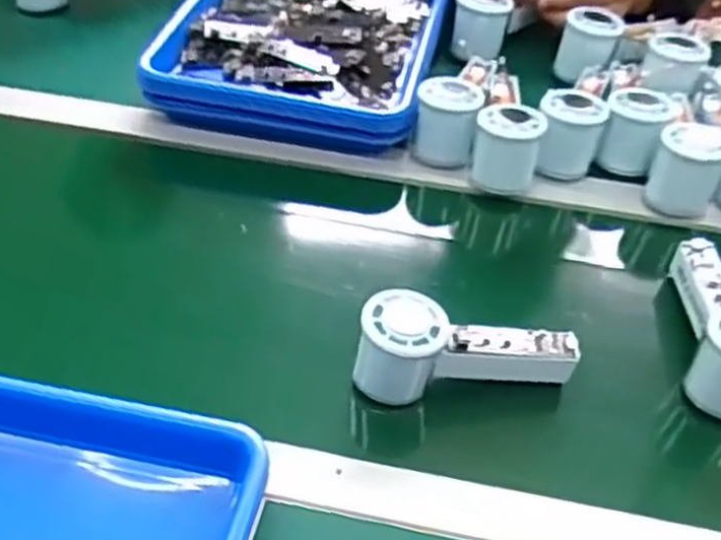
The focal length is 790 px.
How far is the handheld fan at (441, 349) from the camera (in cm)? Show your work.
Opposite edges: (359, 317), (574, 370)
Real size ≈ 15.0 cm
Apparent size = √((574 − 359)² + (370 − 317)²) = 221 px
Depth = focal length × real size / apparent size = 790 × 15.0 / 221 = 53.6 cm
